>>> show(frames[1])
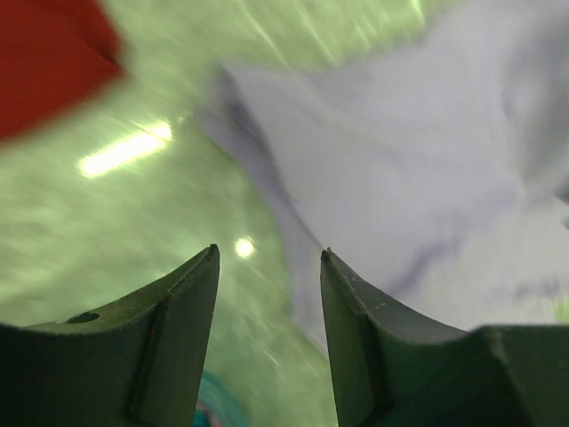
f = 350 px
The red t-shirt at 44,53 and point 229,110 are 11.8 centimeters apart.
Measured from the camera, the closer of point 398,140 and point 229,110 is point 229,110.
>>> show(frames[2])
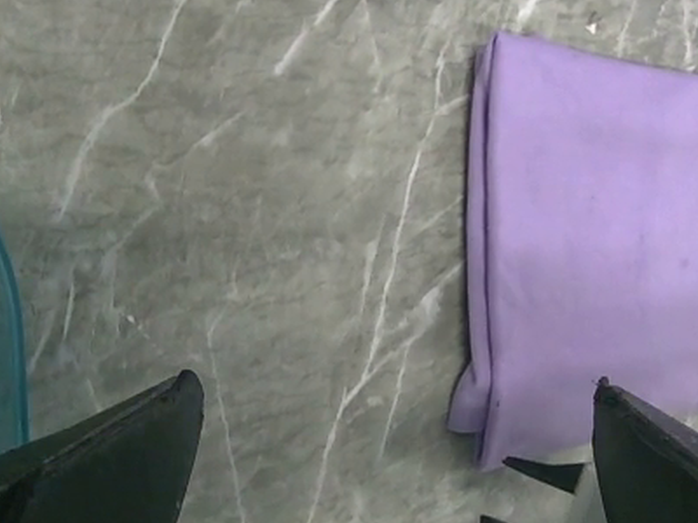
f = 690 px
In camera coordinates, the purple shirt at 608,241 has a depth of 37.6 centimeters.
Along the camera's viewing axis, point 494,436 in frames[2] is 34.6 centimeters out.
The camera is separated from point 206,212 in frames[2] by 28.4 centimeters.
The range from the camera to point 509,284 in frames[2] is 34.1 centimeters.
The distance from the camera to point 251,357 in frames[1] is 31.7 centimeters.
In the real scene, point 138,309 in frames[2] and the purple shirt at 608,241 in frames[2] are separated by 25.2 centimeters, point to point.
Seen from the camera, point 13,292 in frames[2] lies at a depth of 18.0 centimeters.
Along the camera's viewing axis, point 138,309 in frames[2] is 27.4 centimeters out.
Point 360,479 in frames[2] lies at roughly 33.0 centimeters from the camera.
